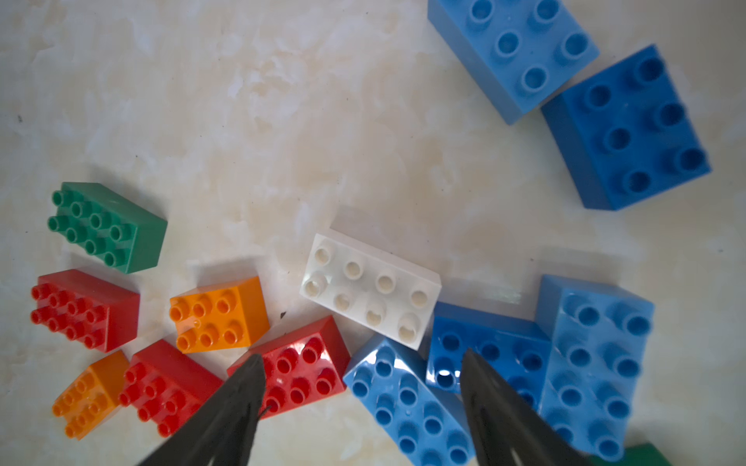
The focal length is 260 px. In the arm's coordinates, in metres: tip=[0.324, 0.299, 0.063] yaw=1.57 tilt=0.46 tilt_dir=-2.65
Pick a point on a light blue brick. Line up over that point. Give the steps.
Light blue brick: at (522, 46)
Going straight down, the gripper lands at: (381, 334)
Error right in the image: about 0.055 m
Error up in the image: about 0.118 m
Image right, in the arm's axes = (cos(yaw), sin(yaw)) = (cos(1.57), sin(1.57)) = (0.001, 1.000)
Image up, in the arm's axes = (-sin(yaw), cos(yaw)) = (-1.000, 0.001)
Move = error right * image right + error up * image up = 0.055 * (0.001, 1.000) + 0.118 * (-1.000, 0.001) = (-0.118, 0.055) m
Goal = tip + move = (0.324, 0.299) + (-0.118, 0.055) = (0.206, 0.354) m
Distance to move = sqrt((-0.118)^2 + 0.055^2) = 0.130 m
Lined up already (within 0.02 m)? 0.130 >= 0.02, so no
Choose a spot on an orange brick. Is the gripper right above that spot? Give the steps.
Orange brick: at (218, 314)
Going straight down, the gripper lands at: (381, 334)
Error right in the image: about -0.093 m
Error up in the image: about 0.001 m
Image right, in the arm's axes = (cos(yaw), sin(yaw)) = (cos(1.57), sin(1.57)) = (0.001, 1.000)
Image up, in the arm's axes = (-sin(yaw), cos(yaw)) = (-1.000, 0.001)
Move = error right * image right + error up * image up = -0.093 * (0.001, 1.000) + 0.001 * (-1.000, 0.001) = (-0.001, -0.093) m
Goal = tip + move = (0.324, 0.299) + (-0.001, -0.093) = (0.323, 0.206) m
Distance to move = sqrt((-0.001)^2 + (-0.093)^2) = 0.093 m
Lined up (within 0.02 m)? 0.093 >= 0.02, so no
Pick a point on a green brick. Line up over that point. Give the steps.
Green brick: at (120, 233)
Going straight down, the gripper lands at: (381, 334)
Error right in the image: about -0.154 m
Error up in the image: about 0.042 m
Image right, in the arm's axes = (cos(yaw), sin(yaw)) = (cos(1.57), sin(1.57)) = (0.001, 1.000)
Image up, in the arm's axes = (-sin(yaw), cos(yaw)) = (-1.000, 0.001)
Move = error right * image right + error up * image up = -0.154 * (0.001, 1.000) + 0.042 * (-1.000, 0.001) = (-0.042, -0.154) m
Goal = tip + move = (0.324, 0.299) + (-0.042, -0.154) = (0.282, 0.145) m
Distance to move = sqrt((-0.042)^2 + (-0.154)^2) = 0.160 m
Lined up already (within 0.02 m)? 0.160 >= 0.02, so no
